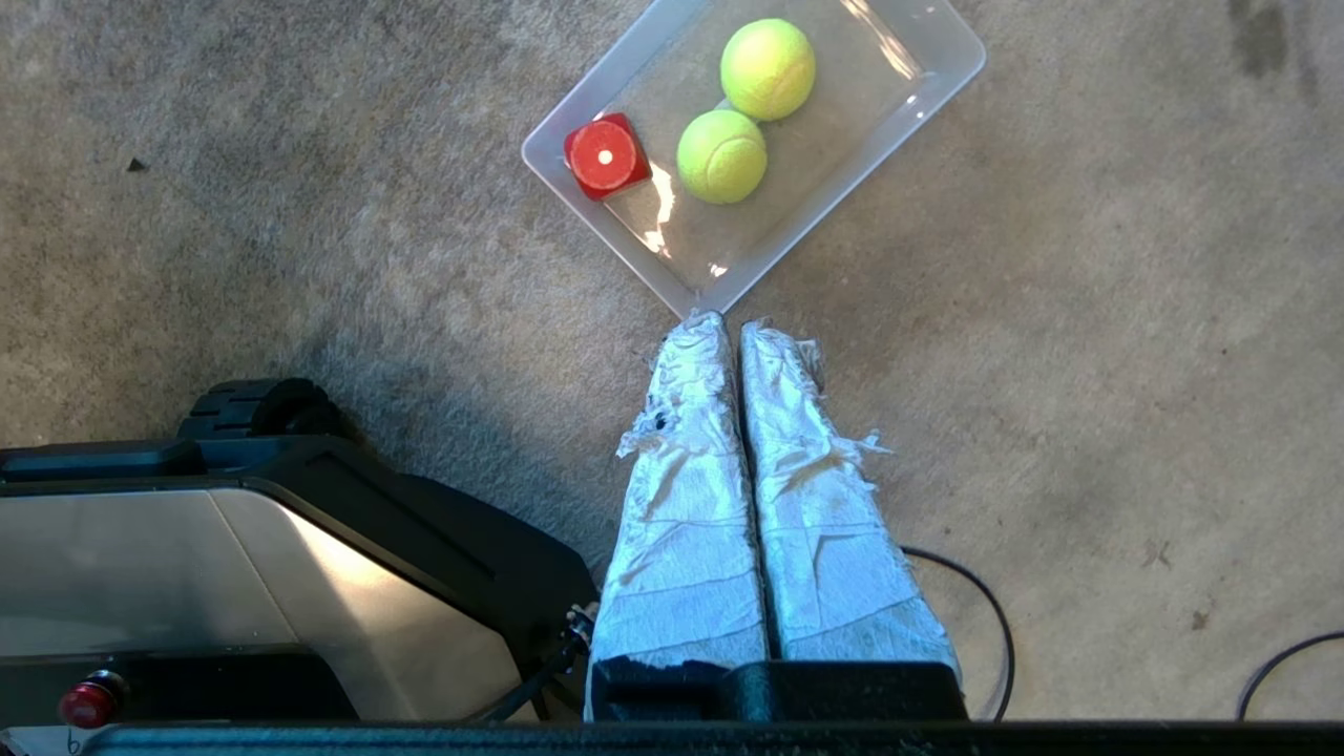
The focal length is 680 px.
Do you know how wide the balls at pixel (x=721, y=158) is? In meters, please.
roughly 0.061 m
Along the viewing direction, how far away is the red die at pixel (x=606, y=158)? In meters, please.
Roughly 0.475 m.
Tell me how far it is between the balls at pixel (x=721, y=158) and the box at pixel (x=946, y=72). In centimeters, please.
I get 17.5 cm.
